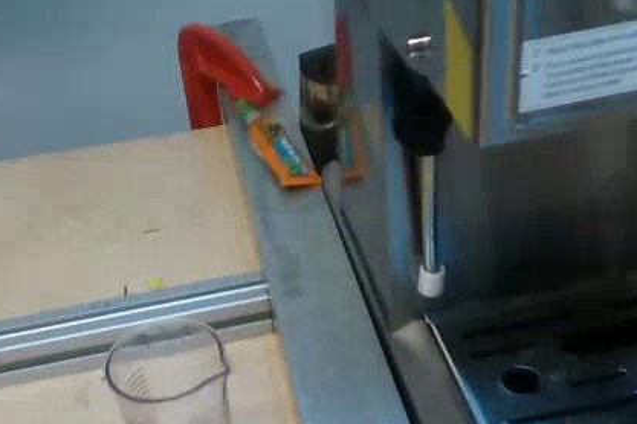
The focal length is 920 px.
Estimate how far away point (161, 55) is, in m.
1.241
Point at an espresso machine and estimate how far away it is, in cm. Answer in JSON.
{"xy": [553, 211], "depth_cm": 47.1}
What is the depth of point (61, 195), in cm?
72.3
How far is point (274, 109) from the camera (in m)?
0.685
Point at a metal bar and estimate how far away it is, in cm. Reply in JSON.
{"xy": [55, 342], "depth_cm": 55.1}
